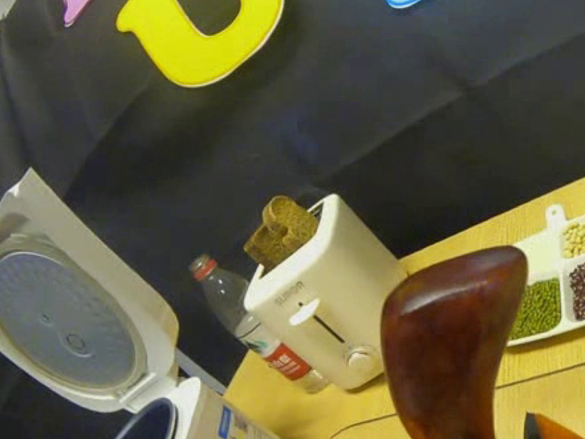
### Depth reading at the spot at column 187, row 218 in millimetres? Format: JSON
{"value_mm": 816}

### In terms of distance to the camera, which is greater: the spot at column 324, row 276 or the spot at column 307, row 15? Format: JSON
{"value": "spot at column 307, row 15"}

### I'd like to know the distance between the spot at column 307, row 15 and the spot at column 218, row 204. Give it in millimetres. Format: JSON
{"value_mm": 385}

### State how much farther from the camera the spot at column 214, row 88 is than the spot at column 500, row 134. Give it in millimetres. Format: JSON
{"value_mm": 151}

